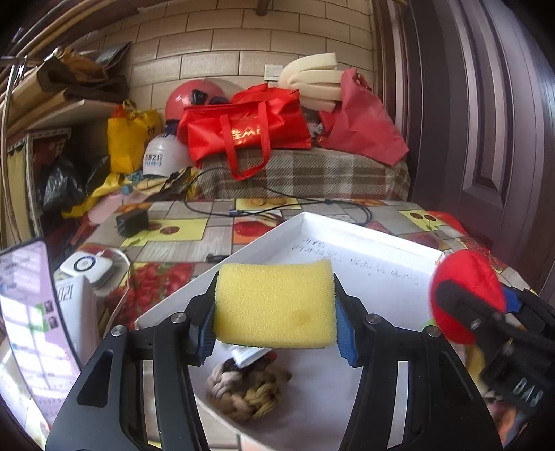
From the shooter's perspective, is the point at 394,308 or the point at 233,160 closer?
the point at 394,308

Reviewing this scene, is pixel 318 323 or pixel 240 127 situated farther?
pixel 240 127

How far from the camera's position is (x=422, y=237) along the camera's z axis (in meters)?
0.373

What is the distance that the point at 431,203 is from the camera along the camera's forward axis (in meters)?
0.702

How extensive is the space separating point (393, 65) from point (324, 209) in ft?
2.495

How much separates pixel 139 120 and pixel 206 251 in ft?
2.196

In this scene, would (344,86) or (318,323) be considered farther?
(344,86)

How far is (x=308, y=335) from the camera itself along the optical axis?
83 millimetres

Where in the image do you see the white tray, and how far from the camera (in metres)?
[364,243], 0.305 metres

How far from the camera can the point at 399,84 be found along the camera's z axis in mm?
613

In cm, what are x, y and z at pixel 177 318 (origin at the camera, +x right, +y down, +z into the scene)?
(-3.9, 3.7, 7.4)

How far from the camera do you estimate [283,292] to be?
3.69 inches

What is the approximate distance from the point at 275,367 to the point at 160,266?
215 millimetres

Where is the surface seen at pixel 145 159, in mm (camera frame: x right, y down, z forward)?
(-464, -247, 644)

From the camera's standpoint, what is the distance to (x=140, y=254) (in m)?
0.287

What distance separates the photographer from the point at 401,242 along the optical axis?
0.901 feet

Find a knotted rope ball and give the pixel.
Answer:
[248, 392]

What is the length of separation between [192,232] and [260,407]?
1.047 feet

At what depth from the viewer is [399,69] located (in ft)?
1.913

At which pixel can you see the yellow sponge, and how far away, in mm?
(276, 305), 91 mm
